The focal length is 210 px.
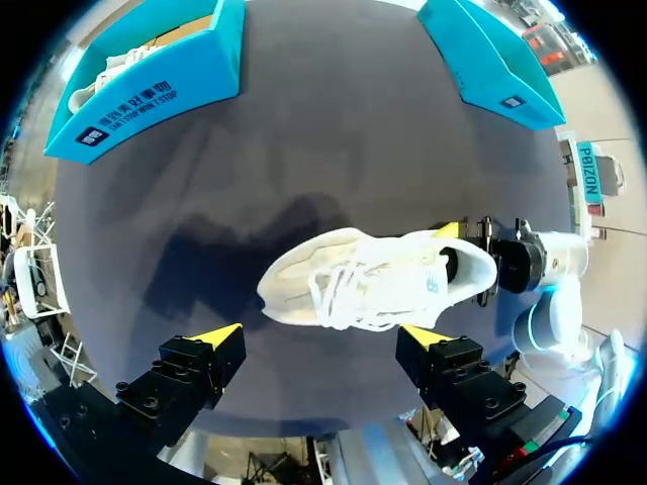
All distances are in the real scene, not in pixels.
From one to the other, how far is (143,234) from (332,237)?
292 millimetres

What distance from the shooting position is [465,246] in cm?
21.4

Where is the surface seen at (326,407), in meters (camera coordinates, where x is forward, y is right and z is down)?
(0.316, 0.007, 0.297)

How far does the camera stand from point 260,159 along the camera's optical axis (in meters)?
0.26

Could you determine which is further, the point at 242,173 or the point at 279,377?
the point at 279,377

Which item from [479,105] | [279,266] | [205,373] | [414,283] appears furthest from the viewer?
[479,105]

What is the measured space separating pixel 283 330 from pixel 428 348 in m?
0.25

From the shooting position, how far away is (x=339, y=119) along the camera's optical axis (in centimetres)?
26.2

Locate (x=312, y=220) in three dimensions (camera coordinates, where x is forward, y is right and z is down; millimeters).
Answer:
(275, -12, -35)

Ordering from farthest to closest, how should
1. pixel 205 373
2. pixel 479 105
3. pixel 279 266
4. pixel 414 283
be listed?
pixel 479 105 → pixel 279 266 → pixel 414 283 → pixel 205 373

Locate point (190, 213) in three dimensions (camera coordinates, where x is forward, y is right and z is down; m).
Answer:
(0.254, -0.182, -0.047)

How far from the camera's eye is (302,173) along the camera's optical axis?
266 mm

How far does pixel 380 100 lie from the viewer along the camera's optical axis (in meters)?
0.27

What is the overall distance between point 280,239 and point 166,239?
0.576ft

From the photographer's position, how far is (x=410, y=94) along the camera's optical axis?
0.27m

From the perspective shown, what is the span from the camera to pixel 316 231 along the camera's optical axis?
0.28 m

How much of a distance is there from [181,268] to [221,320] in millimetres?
97

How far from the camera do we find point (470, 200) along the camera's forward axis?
0.30 m

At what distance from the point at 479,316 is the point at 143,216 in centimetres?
63.6

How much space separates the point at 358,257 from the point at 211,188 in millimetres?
210

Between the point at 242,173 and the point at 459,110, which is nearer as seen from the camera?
the point at 242,173

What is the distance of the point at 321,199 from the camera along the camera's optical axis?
27.3 cm

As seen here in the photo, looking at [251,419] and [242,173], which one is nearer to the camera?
[242,173]
